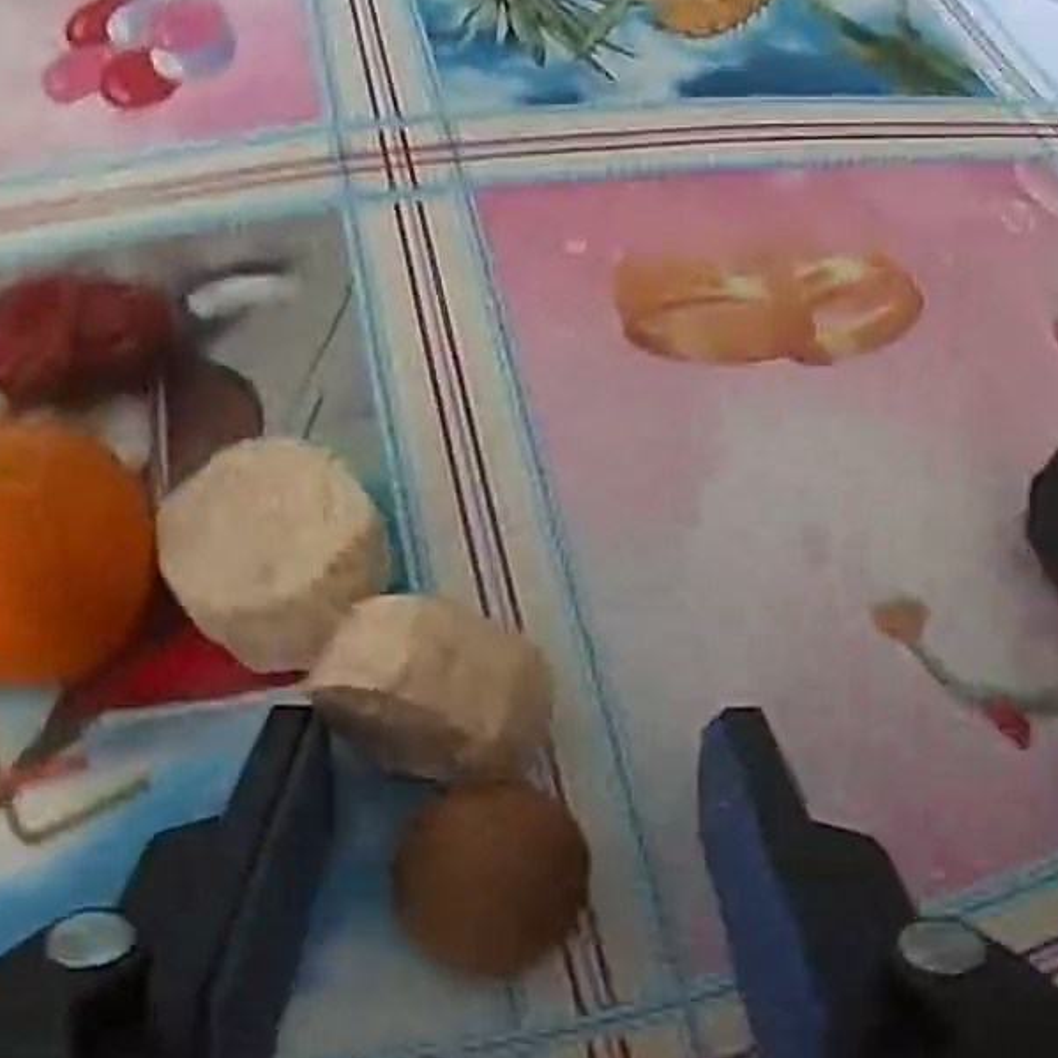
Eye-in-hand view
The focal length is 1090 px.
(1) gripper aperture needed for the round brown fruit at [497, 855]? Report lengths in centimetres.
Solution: Best guess: 2 centimetres.
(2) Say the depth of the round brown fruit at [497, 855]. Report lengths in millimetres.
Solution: Somewhere near 102 millimetres.
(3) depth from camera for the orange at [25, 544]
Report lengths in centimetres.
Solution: It's roughly 11 centimetres from the lens.
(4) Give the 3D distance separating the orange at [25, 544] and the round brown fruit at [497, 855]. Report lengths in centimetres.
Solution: Roughly 6 centimetres.
